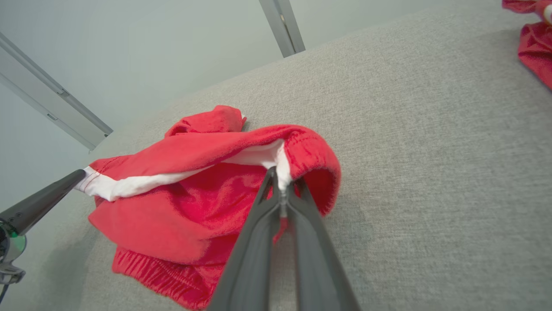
| depth reading for point <467, 292> (inches) | 4 |
| point <45, 241> / point <200, 177> distance (inches) | 14 |
| point <45, 241> observed depth (inches) | 12 |
| camera-to-point <255, 187> distance (inches) | 5 |
| distant one of point <460, 156>, point <64, 21> | point <64, 21> |
| point <200, 177> depth (inches) | 6 |
| point <356, 231> camera range (inches) | 5 |
| line length point <356, 231> to point <460, 156> (inches) | 3 |
